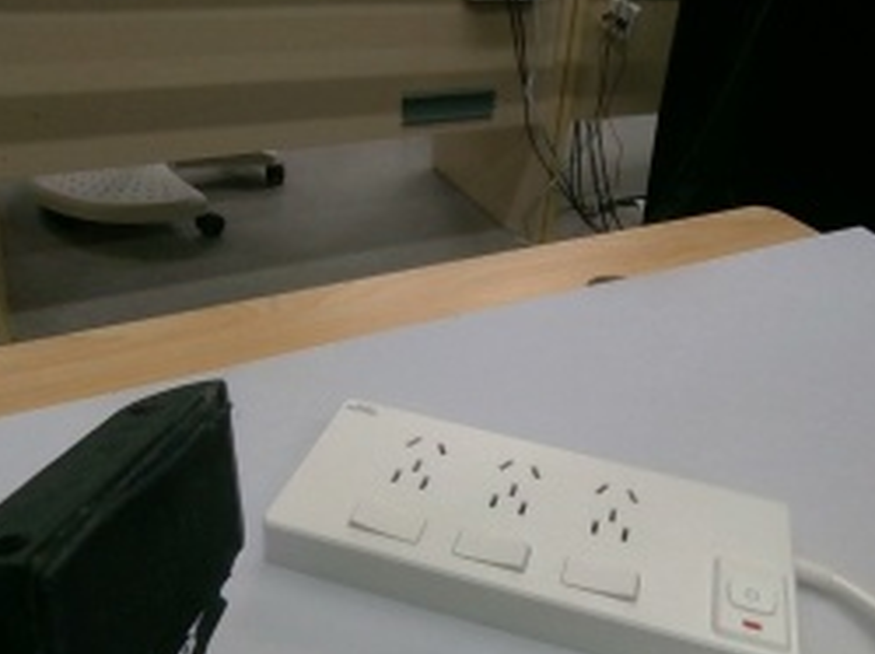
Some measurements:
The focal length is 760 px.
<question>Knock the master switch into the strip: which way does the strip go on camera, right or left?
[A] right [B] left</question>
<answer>B</answer>
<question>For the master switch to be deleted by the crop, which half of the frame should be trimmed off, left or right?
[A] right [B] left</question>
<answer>A</answer>
